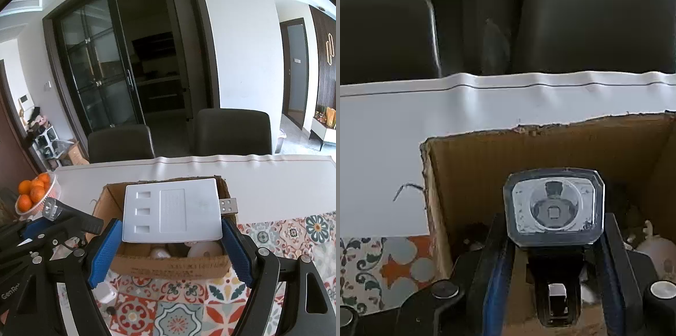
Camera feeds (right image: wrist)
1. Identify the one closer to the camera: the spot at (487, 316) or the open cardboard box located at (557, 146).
spot at (487, 316)
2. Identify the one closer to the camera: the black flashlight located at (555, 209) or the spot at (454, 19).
black flashlight located at (555, 209)
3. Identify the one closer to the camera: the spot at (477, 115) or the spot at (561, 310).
spot at (561, 310)
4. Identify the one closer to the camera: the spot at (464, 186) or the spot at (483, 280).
spot at (483, 280)
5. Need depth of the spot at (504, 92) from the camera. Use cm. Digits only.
56.4
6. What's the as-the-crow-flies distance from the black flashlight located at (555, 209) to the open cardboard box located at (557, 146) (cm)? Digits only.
19.4
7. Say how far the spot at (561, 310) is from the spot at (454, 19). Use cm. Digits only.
241.9
